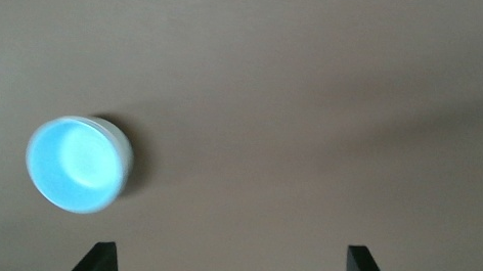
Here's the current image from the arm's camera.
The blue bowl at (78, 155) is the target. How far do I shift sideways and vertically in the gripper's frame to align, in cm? Left 23.0 centimetres, then down 4.5 centimetres.
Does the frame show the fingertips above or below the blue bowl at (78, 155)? Below.
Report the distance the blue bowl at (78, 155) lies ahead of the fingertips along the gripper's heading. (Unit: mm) Around 361 millimetres.
